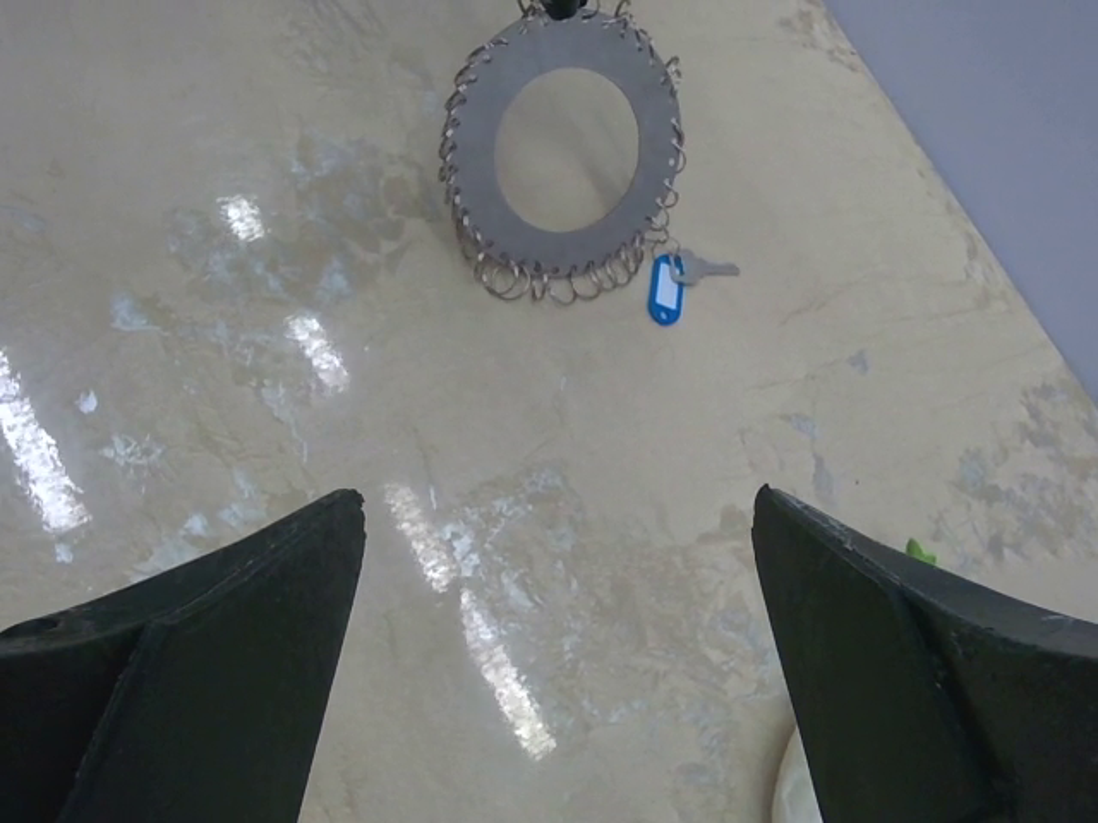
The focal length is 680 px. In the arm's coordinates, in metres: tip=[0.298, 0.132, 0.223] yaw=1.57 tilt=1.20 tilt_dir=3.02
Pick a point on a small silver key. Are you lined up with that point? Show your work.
Small silver key: pixel (695, 266)
Going straight down, the gripper lands at: (436, 578)
Error right in the picture ≈ 0.155 m
Error up in the picture ≈ 0.201 m
Picture right, in the arm's axes = (cos(yaw), sin(yaw)) = (cos(1.57), sin(1.57)) = (0.001, 1.000)
Picture up, in the arm's axes = (-sin(yaw), cos(yaw)) = (-1.000, 0.001)
Move = error right × picture right + error up × picture up = 0.155 × (0.001, 1.000) + 0.201 × (-1.000, 0.001) = (-0.201, 0.155) m
Goal = tip + move = (0.298, 0.132) + (-0.201, 0.155) = (0.097, 0.287) m
Distance to move = √((-0.201)² + 0.155²) = 0.254 m
Lined up (within 0.02 m)? 0.254 ≥ 0.02, so no
